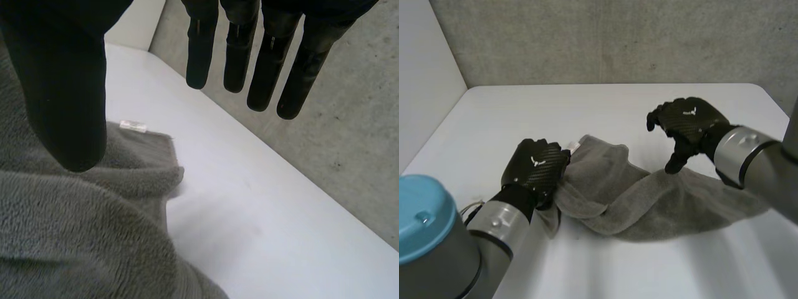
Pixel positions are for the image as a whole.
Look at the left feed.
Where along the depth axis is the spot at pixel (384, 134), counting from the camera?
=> Relative to the camera, the spot at pixel (384, 134) sits at a depth of 54.3 cm.
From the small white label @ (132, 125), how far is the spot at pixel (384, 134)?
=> The straight-line distance between the small white label @ (132, 125) and the spot at pixel (384, 134) is 54.7 cm.
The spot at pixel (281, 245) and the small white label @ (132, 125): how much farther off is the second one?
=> In this image, the small white label @ (132, 125) is behind the spot at pixel (281, 245) by roughly 8.2 cm.
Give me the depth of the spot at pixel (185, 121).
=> Looking through the camera, the spot at pixel (185, 121) is about 58.6 cm away.
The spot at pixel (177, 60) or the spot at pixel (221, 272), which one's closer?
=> The spot at pixel (221, 272) and the spot at pixel (177, 60) differ in depth, and the closer of them is the spot at pixel (221, 272).
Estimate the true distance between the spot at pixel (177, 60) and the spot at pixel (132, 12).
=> The spot at pixel (177, 60) and the spot at pixel (132, 12) sit about 21.2 cm from each other.
